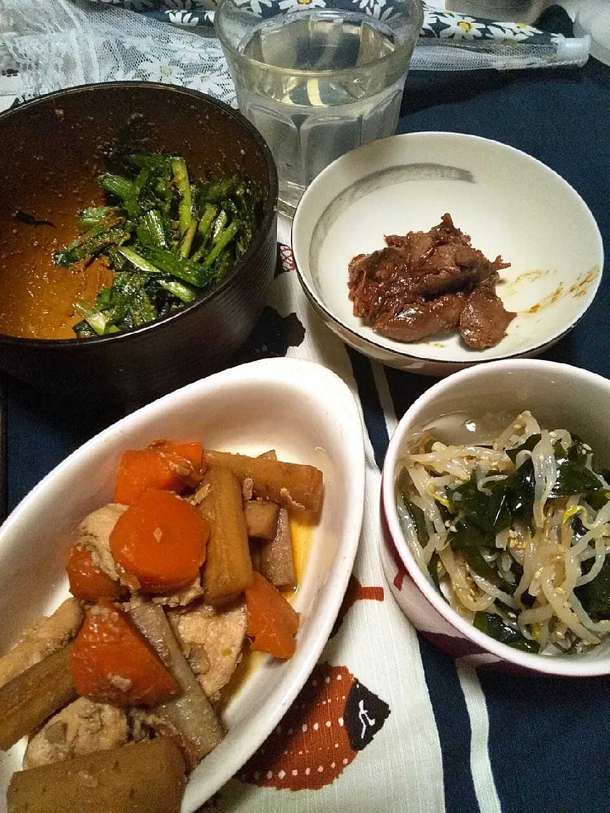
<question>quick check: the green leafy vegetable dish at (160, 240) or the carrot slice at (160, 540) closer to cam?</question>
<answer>carrot slice</answer>
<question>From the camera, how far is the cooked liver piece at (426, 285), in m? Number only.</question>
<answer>0.352</answer>
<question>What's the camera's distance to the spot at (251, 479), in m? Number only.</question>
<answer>0.305</answer>
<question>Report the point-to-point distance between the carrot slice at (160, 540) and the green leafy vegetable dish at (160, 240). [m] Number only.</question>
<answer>0.146</answer>
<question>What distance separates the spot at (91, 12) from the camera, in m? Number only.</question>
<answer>0.468</answer>
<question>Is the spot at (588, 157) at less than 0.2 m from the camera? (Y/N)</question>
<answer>N</answer>
